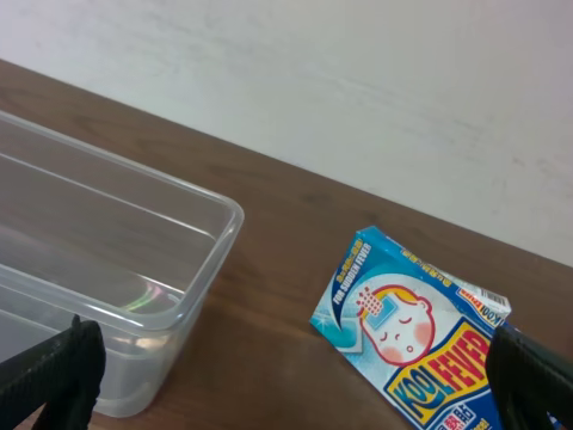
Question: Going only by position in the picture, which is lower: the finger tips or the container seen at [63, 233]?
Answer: The finger tips.

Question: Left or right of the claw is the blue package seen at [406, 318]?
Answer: Right.

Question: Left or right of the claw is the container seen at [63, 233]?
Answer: Left.

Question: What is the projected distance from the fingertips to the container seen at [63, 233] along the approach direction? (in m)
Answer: 0.213 m.

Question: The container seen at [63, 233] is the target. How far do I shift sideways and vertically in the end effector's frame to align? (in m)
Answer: Left 0.195 m, down 0.078 m.

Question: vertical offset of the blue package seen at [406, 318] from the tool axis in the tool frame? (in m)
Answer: Down 0.114 m.

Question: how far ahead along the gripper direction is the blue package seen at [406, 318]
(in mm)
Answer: 152 mm.

